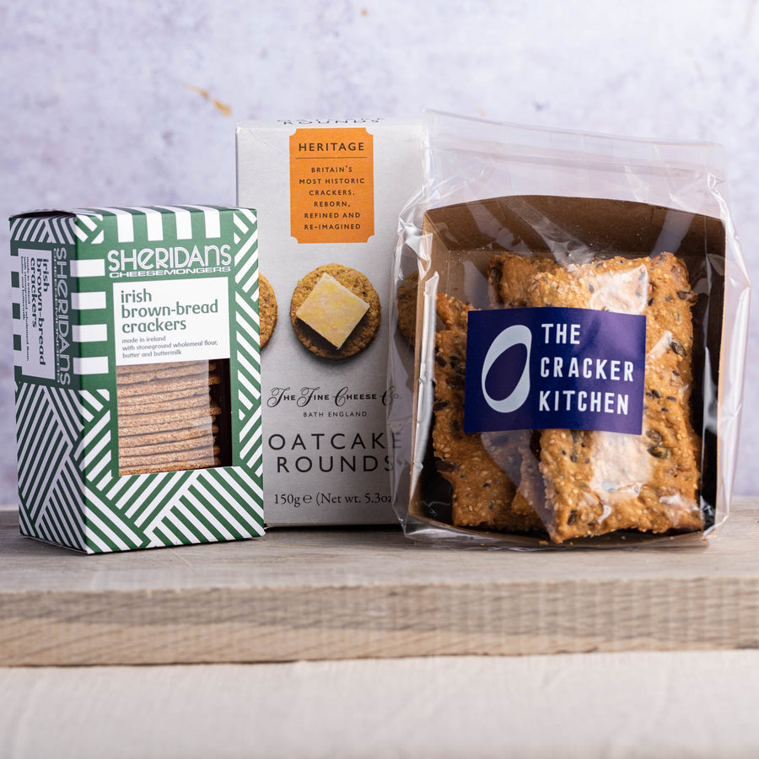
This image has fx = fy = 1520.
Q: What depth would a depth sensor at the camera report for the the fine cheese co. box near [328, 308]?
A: Around 63.9 centimeters.
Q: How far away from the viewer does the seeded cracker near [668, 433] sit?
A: Around 58.9 centimeters.
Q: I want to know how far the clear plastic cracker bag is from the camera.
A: Around 58.6 centimeters.
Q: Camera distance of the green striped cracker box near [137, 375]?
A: Around 59.7 centimeters.
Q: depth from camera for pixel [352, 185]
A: Around 63.5 centimeters.
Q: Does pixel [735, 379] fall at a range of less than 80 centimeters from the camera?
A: Yep.
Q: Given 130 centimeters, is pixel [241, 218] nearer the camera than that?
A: Yep.
